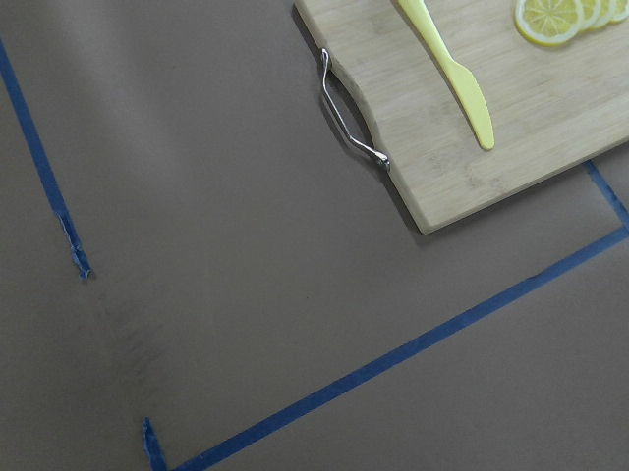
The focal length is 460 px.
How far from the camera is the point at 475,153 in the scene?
354mm

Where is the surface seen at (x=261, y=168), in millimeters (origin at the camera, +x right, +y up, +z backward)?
(-41, 54, -354)

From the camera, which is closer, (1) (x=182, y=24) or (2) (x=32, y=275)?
(2) (x=32, y=275)

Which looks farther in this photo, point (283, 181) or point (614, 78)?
point (614, 78)

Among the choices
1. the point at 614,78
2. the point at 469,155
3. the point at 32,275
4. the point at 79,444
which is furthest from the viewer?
the point at 614,78

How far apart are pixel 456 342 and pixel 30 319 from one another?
11.71 inches

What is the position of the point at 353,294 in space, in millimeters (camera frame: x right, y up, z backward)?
(28, -42, -334)

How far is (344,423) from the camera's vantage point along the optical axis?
31.1 cm

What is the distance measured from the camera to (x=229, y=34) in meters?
0.382

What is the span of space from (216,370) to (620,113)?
378 mm

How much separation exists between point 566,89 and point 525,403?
252 millimetres

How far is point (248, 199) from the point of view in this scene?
346mm

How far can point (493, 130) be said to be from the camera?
360 mm

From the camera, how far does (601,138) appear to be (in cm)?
36.8

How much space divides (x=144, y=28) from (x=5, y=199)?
0.174 meters

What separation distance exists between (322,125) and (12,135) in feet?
0.776

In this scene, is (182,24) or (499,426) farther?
(182,24)

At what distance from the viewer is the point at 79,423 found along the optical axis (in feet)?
0.970

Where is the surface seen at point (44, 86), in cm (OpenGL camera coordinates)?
(-21.2, 11.9, -35.8)

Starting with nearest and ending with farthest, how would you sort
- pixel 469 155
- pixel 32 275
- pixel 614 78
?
pixel 32 275 → pixel 469 155 → pixel 614 78

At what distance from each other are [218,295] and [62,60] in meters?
0.231

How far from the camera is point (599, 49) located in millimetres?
387

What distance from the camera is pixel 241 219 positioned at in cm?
34.2
